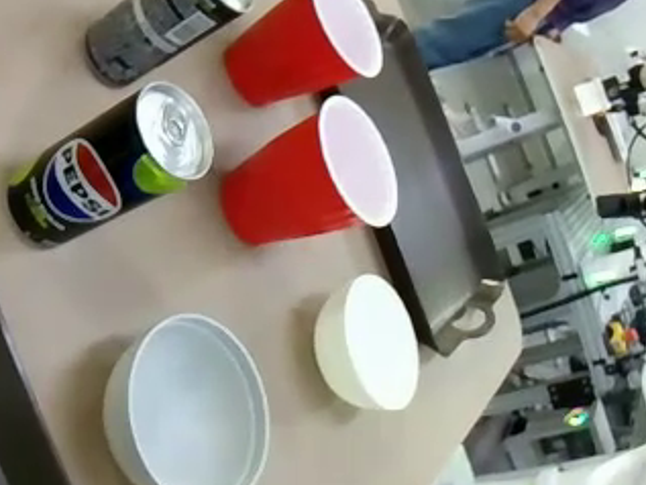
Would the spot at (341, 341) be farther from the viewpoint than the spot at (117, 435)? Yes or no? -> Yes.
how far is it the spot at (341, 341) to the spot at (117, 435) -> 24.8 cm.
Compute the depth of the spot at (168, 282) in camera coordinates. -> 49.3 cm.
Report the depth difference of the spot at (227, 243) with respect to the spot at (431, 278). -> -29.4 cm.
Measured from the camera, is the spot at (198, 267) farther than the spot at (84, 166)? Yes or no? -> Yes.
